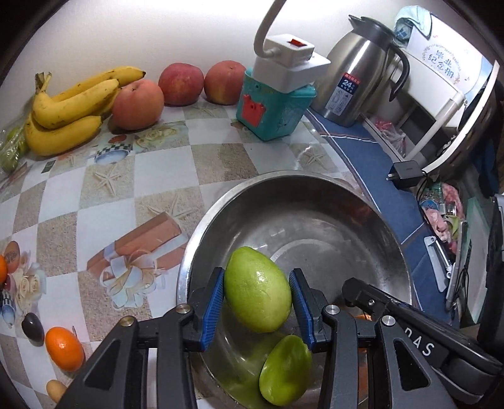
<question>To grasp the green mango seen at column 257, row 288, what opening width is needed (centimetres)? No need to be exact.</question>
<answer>Somewhere near 4 cm.</answer>
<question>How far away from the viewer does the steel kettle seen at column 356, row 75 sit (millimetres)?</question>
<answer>It's about 258 mm away.</answer>
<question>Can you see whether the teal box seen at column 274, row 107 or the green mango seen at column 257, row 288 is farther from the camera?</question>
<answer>The teal box is deeper.</answer>
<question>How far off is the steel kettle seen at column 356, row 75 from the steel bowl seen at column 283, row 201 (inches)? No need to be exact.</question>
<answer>Close to 13 in.</answer>
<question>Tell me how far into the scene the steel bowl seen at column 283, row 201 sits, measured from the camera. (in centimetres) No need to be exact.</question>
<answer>19 cm.</answer>
